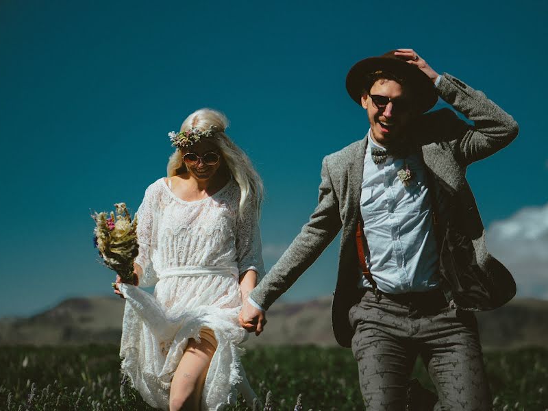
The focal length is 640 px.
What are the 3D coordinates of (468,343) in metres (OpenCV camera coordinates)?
(1.24, 0.88, 4.13)

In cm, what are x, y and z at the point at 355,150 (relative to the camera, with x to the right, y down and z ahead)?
(56, -38, 441)

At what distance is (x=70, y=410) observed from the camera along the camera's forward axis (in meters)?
5.73

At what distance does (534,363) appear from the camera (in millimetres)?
11503

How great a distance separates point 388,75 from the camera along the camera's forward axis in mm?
4288

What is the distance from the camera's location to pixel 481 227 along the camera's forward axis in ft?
13.7

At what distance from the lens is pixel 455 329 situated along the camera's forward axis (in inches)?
163

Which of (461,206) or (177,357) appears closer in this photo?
(461,206)

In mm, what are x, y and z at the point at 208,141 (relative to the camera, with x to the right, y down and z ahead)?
(-550, -538, 5380)

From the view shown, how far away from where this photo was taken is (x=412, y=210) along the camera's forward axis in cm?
420

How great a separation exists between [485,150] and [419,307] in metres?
1.10

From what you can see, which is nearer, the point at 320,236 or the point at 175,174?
the point at 320,236

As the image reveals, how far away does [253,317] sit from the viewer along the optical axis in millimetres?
4791

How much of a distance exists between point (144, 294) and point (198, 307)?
444 mm

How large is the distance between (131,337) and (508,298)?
2932 millimetres

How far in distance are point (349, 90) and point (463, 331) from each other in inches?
71.2

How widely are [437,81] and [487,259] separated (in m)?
1.19

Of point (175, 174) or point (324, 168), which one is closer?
point (324, 168)

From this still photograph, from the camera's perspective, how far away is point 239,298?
5282mm

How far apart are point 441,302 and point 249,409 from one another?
7.48 feet

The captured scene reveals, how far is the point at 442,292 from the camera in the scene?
424cm
